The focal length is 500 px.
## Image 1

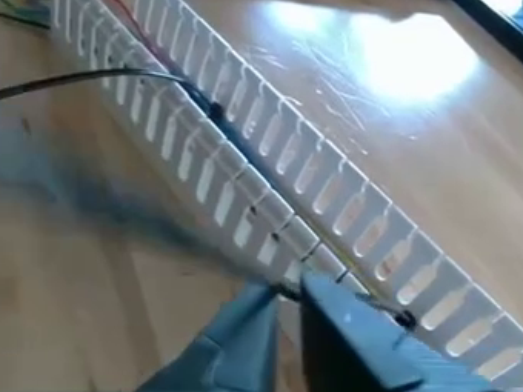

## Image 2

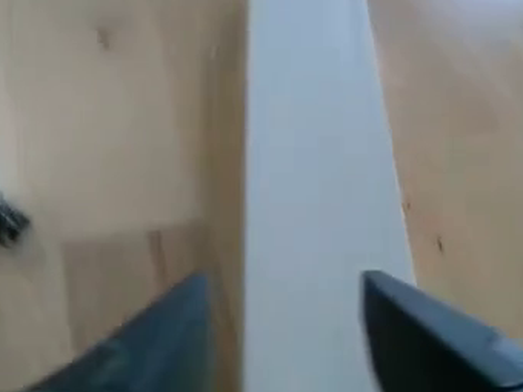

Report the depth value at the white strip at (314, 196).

16.6 cm.

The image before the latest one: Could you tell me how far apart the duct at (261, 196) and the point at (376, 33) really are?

30.9 cm.

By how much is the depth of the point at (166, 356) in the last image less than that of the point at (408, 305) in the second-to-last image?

15.4 cm.

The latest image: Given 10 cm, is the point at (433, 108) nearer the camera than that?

No.

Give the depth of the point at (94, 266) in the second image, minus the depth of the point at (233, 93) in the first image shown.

-12.5 cm.

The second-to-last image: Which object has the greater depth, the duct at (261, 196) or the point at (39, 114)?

The point at (39, 114).

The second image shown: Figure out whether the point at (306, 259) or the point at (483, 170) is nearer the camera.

The point at (306, 259).

